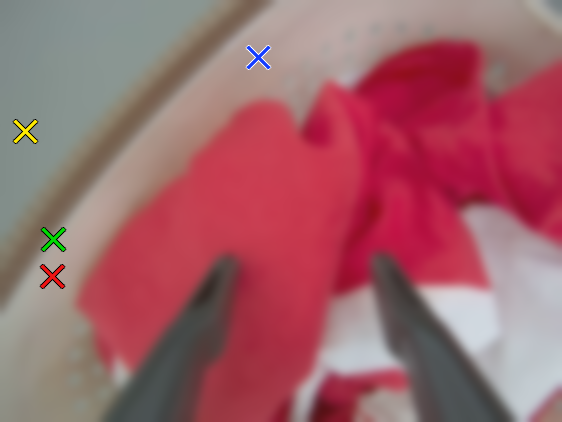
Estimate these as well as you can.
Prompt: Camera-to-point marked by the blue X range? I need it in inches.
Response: ~6.4 inches.

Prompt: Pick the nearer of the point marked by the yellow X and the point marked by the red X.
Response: The point marked by the red X.

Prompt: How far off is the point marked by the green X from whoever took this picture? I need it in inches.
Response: ~5.5 inches.

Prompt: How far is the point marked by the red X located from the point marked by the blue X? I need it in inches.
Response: ~5.5 inches.

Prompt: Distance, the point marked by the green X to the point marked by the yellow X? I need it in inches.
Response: ~9.4 inches.

